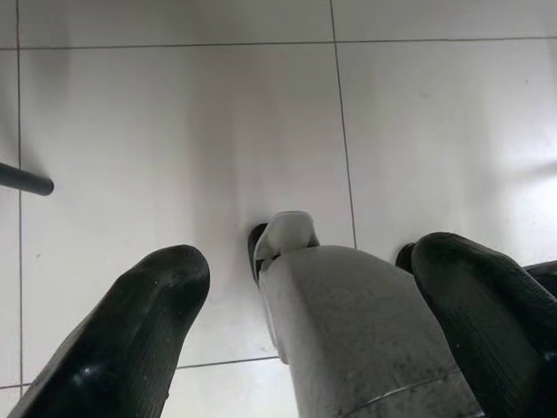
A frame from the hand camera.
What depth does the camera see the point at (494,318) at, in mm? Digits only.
69
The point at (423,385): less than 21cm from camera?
yes
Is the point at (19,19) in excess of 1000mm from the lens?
no
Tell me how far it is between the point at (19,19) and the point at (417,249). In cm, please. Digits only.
77.7
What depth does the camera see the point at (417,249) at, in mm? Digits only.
104
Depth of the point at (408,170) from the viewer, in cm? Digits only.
65.3
